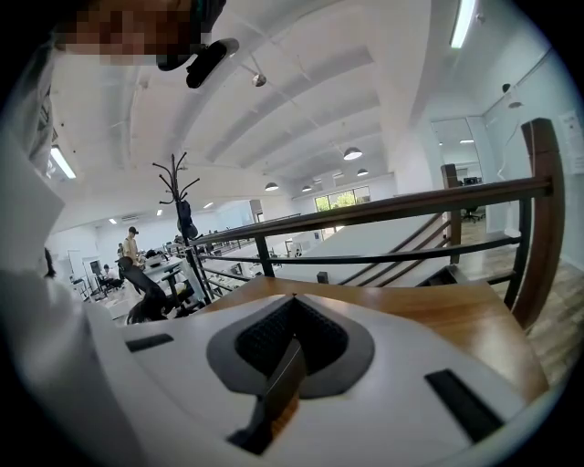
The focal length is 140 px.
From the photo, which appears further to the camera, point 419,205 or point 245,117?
point 245,117

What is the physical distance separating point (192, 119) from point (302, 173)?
17.182 ft

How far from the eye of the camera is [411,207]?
41.5 centimetres

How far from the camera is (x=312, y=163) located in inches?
251.07

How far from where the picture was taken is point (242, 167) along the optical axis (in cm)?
578.5

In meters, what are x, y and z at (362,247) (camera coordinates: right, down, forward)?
(1.108, 0.321, 2.067)

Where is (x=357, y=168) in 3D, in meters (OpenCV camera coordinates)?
(3.079, -2.895, 6.043)

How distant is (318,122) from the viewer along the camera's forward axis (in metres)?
3.940

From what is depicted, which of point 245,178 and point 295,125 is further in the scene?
point 245,178

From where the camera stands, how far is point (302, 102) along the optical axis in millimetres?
2986

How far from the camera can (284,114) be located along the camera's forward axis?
133.63 inches

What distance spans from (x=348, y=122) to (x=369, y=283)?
16.245 feet

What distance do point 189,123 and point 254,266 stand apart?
6.220 m

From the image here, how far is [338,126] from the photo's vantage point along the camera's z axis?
408.1 cm

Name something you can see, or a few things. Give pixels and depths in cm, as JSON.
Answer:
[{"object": "metal railing", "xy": [383, 214], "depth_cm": 47.8}]

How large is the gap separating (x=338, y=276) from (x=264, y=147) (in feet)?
17.138

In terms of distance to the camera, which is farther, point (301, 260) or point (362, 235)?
point (362, 235)

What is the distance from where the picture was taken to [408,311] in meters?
0.275
